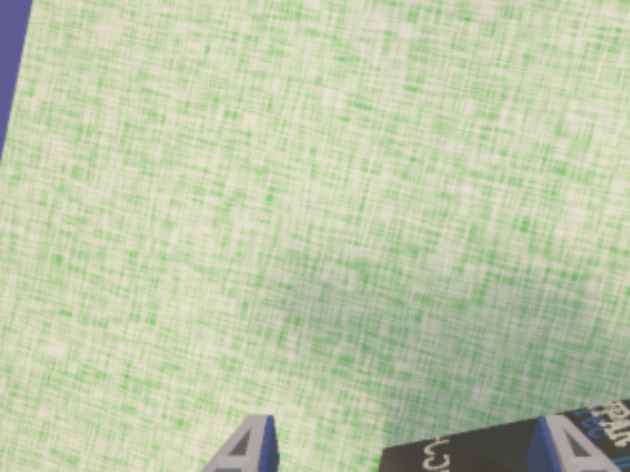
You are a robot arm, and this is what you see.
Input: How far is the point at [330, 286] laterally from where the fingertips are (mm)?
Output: left 23 mm
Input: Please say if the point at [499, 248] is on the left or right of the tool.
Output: right
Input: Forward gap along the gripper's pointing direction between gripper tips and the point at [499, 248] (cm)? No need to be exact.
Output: around 9 cm
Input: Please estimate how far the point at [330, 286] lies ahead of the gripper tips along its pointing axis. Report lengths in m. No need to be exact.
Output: around 0.08 m
